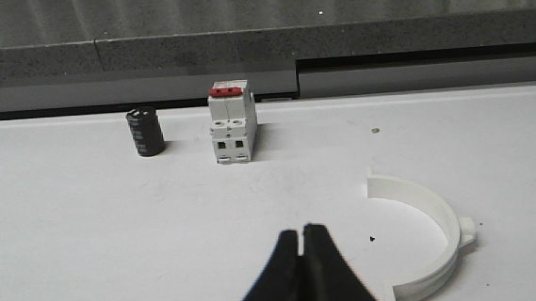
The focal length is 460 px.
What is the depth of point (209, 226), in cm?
38.9
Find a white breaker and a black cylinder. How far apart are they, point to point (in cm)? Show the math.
White breaker: at (231, 101), depth ≈ 45.0 cm
Black cylinder: at (143, 121), depth ≈ 47.6 cm
Difference across the image ≈ 9.5 cm
Depth difference = 47.6 - 45.0 = 2.6 cm
Total distance = sqrt(difference across the image^2 + depth difference^2) = sqrt(9.5^2 + 2.6^2) = 9.8 cm
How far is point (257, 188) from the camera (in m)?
0.43
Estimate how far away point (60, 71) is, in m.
0.56
